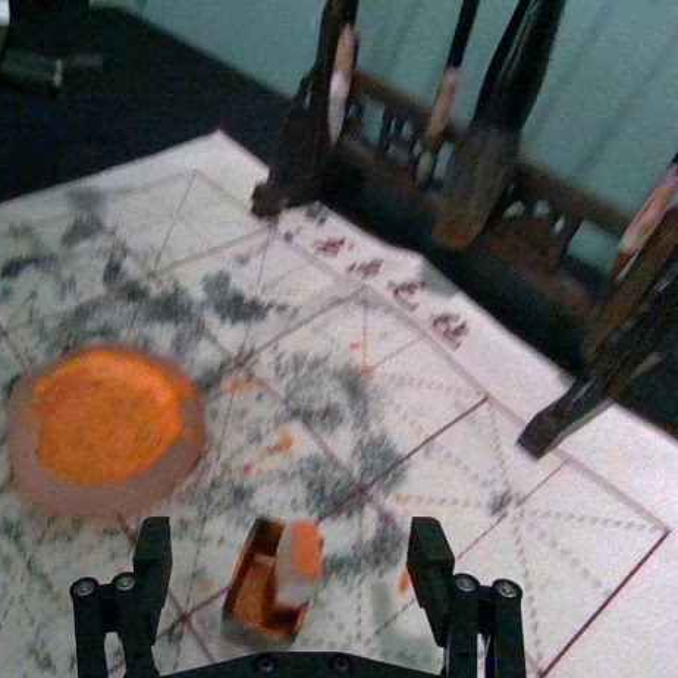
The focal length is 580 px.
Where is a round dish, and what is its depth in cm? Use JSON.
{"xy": [35, 473], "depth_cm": 25.8}
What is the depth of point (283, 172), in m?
0.418
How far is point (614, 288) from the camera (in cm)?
27.0
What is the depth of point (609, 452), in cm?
29.0
